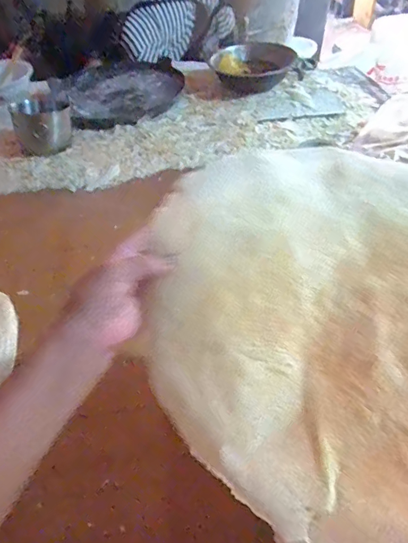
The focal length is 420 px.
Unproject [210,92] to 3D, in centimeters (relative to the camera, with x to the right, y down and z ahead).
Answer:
(1.8, -52.1, 123.3)

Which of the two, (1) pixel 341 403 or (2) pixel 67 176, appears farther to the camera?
(2) pixel 67 176

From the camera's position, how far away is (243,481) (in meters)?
0.303

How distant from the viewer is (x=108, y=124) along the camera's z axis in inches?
43.89

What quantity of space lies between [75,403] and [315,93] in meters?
1.159

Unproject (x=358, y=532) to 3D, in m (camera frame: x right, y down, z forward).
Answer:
(0.095, 0.161, 0.262)

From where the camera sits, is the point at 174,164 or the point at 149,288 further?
the point at 174,164

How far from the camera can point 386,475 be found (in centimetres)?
28.0

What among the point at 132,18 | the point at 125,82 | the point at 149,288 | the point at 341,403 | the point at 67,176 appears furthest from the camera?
the point at 132,18

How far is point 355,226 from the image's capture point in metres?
0.420

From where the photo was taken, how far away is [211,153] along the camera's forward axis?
3.389ft

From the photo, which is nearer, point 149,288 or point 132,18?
point 149,288

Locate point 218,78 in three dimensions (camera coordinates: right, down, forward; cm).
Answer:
(4.2, -57.4, 125.9)

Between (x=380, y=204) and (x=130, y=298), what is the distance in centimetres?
26.6

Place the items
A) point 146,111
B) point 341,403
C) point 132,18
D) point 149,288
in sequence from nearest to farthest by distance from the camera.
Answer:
point 341,403 < point 149,288 < point 146,111 < point 132,18

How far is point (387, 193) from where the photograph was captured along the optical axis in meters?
0.438

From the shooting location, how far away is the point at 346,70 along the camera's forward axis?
139.1cm

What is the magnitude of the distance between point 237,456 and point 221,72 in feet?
3.926

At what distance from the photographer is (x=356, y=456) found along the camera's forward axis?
294mm

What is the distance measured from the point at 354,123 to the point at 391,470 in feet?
3.429

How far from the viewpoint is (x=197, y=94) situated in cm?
122.5

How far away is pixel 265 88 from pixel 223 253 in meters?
1.016

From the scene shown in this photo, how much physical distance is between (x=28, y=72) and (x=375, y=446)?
1325mm
